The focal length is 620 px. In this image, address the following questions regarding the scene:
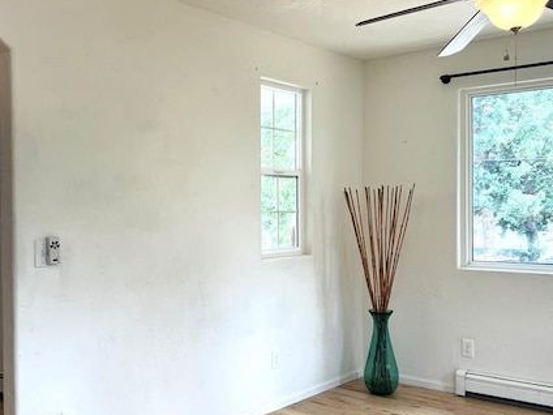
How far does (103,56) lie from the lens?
297 cm

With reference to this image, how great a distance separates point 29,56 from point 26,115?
258mm

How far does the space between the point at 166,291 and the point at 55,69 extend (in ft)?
4.17

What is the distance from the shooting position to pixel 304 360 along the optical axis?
4.33 meters

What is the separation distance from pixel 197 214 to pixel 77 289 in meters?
0.88

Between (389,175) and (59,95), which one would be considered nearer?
(59,95)

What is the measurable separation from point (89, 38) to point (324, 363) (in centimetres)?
282

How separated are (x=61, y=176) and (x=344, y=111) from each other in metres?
2.56

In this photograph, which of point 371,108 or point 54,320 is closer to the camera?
point 54,320

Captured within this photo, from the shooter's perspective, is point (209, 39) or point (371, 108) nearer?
point (209, 39)

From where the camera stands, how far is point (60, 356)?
2764 mm

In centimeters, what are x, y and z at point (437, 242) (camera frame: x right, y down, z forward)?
(117, 25, 459)

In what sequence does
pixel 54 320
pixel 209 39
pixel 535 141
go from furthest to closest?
1. pixel 535 141
2. pixel 209 39
3. pixel 54 320

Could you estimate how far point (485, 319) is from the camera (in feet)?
14.4

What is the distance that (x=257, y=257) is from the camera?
3.92 metres

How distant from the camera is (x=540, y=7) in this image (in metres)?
2.39

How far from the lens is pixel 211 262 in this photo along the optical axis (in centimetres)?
357

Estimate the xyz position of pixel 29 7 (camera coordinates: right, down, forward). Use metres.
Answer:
(-1.08, -0.88, 2.65)

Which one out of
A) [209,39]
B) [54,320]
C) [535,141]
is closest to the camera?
[54,320]

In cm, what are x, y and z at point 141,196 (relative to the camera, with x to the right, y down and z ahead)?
(-70, -6, 316)

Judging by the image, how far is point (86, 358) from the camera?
2881 mm

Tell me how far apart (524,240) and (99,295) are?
290cm

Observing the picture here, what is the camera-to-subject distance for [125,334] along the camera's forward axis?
3.07 metres
